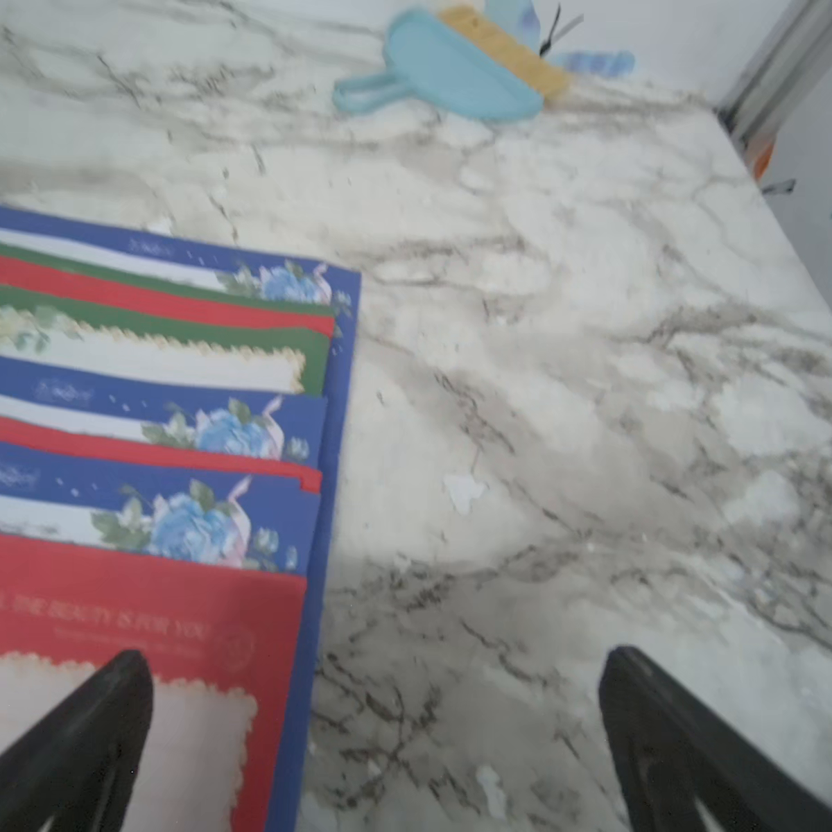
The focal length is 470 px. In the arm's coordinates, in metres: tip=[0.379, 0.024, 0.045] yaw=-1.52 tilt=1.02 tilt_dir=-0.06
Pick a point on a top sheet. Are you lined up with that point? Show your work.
Top sheet: at (71, 625)
Where the gripper would land if lowered vertically: (341, 688)
Gap right in the image ≈ -0.073 m
Gap up in the image ≈ 0.013 m
Image right, in the arm's axes = (cos(yaw), sin(yaw)) = (cos(-1.52), sin(-1.52)) = (0.051, -0.999)
Image up, in the arm's axes = (-sin(yaw), cos(yaw)) = (0.999, 0.051)
Move = gap right × image right + gap up × image up = -0.073 × (0.051, -0.999) + 0.013 × (0.999, 0.051) = (0.009, 0.074) m
Target = tip + move = (0.379, 0.024) + (0.009, 0.074) = (0.388, 0.098) m
Length of the move = √(0.009² + 0.074²) = 0.075 m
Lined up (within 0.02 m)? 0.075 ≥ 0.02, so no
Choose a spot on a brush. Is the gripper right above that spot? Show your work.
Brush: at (453, 72)
Where the gripper would land if lowered vertically: (341, 688)
Gap right in the image ≈ 0.061 m
Gap up in the image ≈ 0.324 m
Image right, in the arm's axes = (cos(yaw), sin(yaw)) = (cos(-1.52), sin(-1.52)) = (0.051, -0.999)
Image up, in the arm's axes = (-sin(yaw), cos(yaw)) = (0.999, 0.051)
Move = gap right × image right + gap up × image up = 0.061 × (0.051, -0.999) + 0.324 × (0.999, 0.051) = (0.327, -0.044) m
Target = tip + move = (0.379, 0.024) + (0.327, -0.044) = (0.706, -0.020) m
Length of the move = √(0.327² + (-0.044)²) = 0.330 m
Lined up (within 0.02 m)? 0.330 ≥ 0.02, so no
